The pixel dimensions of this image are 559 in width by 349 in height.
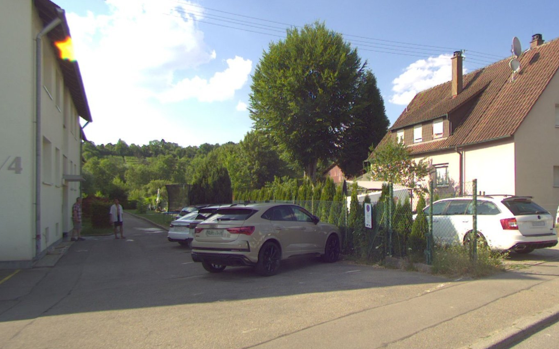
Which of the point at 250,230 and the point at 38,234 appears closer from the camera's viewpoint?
the point at 250,230

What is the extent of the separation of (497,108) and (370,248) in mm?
15007

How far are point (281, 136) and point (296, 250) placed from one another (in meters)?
29.4

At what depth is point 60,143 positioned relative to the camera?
1586 centimetres

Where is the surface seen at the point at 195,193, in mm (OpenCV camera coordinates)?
(-4425, 979, 21529)

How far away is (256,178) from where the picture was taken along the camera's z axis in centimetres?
7010

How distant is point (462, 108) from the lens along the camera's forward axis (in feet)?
76.2

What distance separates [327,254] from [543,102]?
49.0 ft

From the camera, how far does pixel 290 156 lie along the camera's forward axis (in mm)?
38951

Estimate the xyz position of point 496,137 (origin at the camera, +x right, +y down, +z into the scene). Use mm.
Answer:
(10297, -1695, 19092)

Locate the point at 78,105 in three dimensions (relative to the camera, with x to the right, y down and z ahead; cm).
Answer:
(-1045, -344, 2166)

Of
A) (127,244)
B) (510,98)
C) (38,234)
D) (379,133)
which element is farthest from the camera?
(379,133)

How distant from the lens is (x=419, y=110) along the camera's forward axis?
28.4 metres

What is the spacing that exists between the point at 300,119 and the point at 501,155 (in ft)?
74.3

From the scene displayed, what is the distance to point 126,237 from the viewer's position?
18557 mm

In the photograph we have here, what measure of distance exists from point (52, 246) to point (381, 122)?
35254mm

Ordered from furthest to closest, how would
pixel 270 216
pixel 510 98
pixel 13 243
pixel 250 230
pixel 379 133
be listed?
pixel 379 133, pixel 510 98, pixel 13 243, pixel 270 216, pixel 250 230

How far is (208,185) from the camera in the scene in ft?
71.0

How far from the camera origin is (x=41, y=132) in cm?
1167

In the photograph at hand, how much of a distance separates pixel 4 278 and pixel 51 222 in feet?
16.2

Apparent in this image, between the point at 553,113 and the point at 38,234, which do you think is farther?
the point at 553,113

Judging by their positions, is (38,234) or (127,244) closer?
(38,234)

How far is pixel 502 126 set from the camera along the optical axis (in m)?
19.4
